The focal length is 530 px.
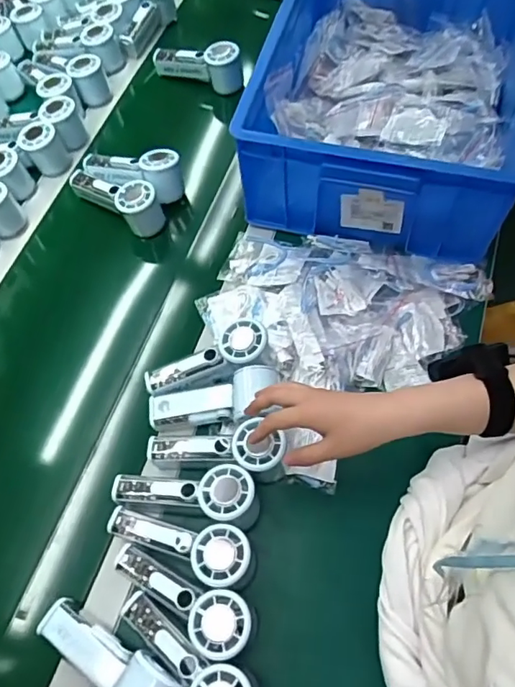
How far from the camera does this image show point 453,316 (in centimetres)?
66.3

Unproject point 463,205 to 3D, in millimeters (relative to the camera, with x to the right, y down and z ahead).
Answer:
(244, -163, 634)

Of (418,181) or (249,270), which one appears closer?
(418,181)

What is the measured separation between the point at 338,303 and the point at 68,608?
0.452 meters

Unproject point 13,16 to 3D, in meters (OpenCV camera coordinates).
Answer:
(-0.433, -0.580, 0.966)

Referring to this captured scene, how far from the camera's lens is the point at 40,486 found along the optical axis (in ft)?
3.400

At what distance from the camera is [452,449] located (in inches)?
20.28

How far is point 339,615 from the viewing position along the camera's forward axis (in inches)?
21.34

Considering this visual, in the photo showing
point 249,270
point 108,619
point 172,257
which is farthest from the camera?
point 172,257

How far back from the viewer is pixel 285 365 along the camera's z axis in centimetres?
64.8

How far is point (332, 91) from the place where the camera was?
0.772 m

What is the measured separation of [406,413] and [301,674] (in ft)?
0.931

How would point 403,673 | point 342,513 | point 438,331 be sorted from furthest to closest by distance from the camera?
point 438,331
point 342,513
point 403,673

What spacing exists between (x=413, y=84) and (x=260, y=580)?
2.271 feet

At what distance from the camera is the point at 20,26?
3.127 feet

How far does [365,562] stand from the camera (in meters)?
0.563

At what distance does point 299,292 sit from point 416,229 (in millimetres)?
169

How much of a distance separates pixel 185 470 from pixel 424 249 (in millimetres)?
417

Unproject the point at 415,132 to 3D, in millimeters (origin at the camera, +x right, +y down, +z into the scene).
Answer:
(205, -273, 697)

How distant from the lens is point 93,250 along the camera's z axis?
3.126ft

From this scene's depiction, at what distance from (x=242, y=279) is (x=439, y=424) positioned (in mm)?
354

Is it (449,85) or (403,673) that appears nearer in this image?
(403,673)
